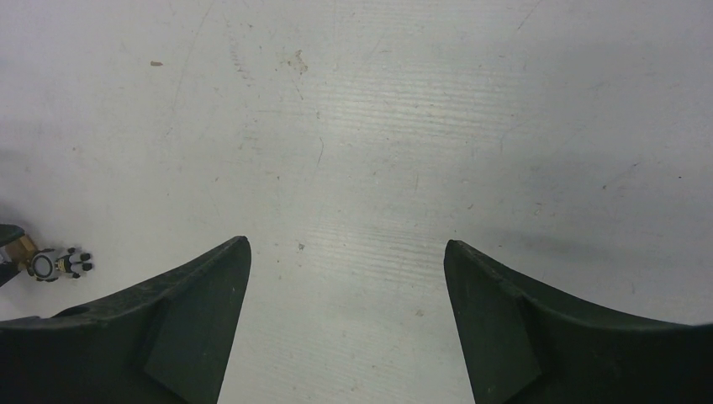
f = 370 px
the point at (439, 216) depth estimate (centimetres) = 22.9
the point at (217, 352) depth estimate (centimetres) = 11.5
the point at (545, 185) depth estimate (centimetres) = 20.7
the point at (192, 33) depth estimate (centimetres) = 27.1
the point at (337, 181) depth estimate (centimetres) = 24.8
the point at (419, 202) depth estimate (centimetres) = 23.2
